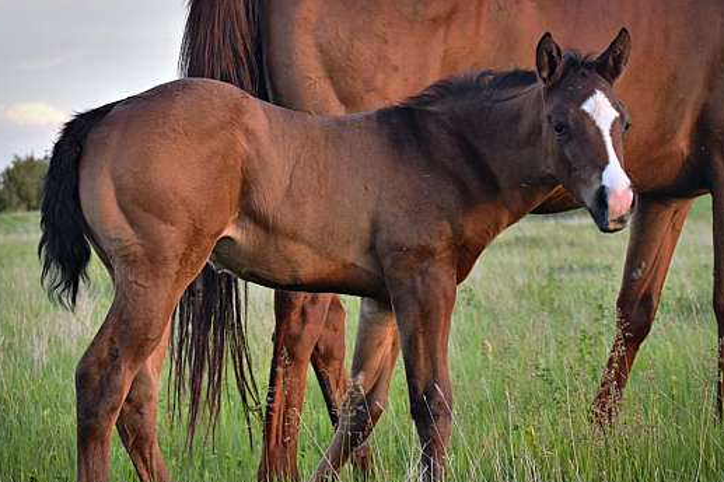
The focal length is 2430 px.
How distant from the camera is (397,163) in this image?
10.2m

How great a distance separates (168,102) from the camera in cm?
942

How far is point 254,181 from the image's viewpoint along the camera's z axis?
9595 millimetres

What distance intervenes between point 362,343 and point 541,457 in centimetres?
120

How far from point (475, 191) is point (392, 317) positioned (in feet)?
2.82

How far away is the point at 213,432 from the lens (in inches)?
464

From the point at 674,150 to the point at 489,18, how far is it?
164 cm

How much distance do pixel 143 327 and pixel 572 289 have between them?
15.0m

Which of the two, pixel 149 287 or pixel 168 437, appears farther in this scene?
pixel 168 437

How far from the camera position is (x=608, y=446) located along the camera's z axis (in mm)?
11512

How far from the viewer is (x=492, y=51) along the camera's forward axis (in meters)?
12.5

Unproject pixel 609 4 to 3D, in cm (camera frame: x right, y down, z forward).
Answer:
(133, -127, 1307)

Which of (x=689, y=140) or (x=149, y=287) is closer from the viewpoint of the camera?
(x=149, y=287)

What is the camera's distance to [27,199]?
66115 mm

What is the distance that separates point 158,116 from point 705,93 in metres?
4.97

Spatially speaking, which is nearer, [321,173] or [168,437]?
[321,173]

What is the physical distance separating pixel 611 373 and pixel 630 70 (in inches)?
67.7

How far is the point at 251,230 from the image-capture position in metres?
9.63

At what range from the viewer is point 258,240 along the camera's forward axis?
9663 millimetres

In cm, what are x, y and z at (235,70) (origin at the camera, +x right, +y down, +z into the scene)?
(-63, -86, 1220)

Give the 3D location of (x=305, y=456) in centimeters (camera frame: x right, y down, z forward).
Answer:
(-29, 113, 1277)
